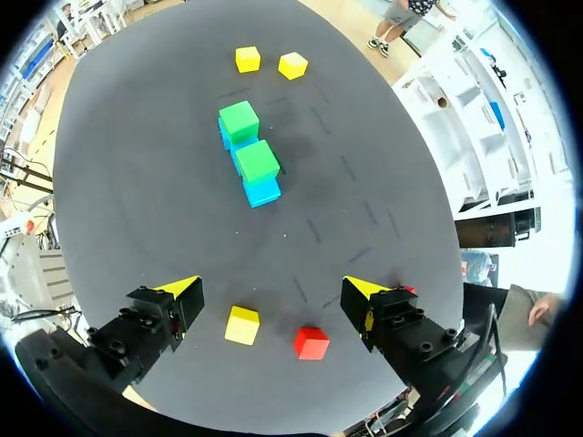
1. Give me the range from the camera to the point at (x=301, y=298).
20.8 cm.
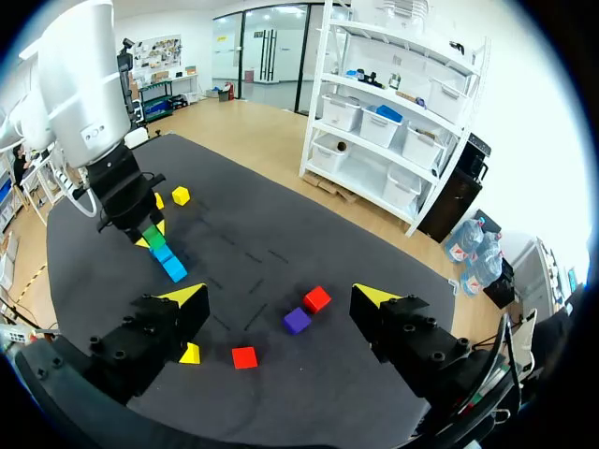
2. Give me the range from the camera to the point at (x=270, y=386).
20.7 cm.
